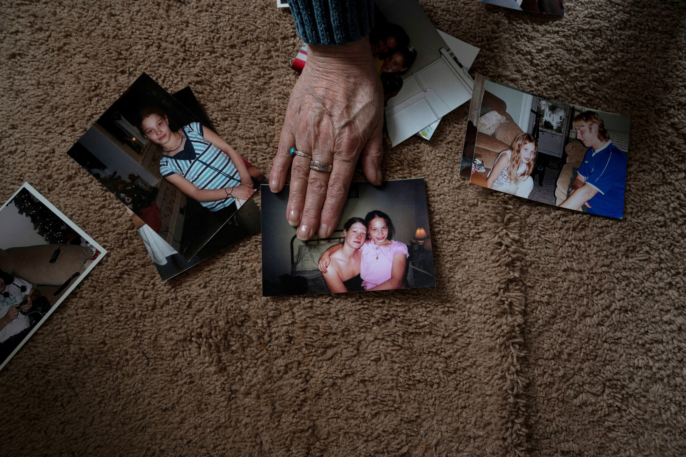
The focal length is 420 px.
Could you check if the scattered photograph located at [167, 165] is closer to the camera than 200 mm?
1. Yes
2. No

2.

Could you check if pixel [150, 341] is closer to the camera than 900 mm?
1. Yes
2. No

1.

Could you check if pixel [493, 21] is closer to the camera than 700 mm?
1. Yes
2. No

1.

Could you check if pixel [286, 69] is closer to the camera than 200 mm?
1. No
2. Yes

1.

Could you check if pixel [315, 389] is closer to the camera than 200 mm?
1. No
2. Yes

1.

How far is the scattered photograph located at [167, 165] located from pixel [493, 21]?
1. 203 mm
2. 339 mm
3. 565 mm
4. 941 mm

2.

